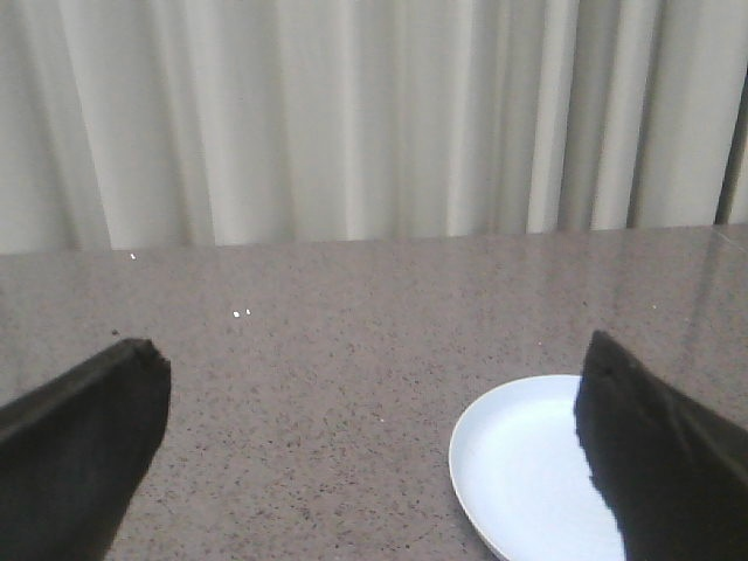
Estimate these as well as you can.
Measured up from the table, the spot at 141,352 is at 24.6 cm.
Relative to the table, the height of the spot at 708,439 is 24.5 cm.
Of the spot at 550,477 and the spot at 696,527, the spot at 550,477 is lower.
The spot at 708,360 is 0.0 cm above the table.
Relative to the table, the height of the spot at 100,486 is 23.4 cm.
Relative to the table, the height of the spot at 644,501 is 22.9 cm.
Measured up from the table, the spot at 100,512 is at 23.1 cm.
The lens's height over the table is 29.6 cm.
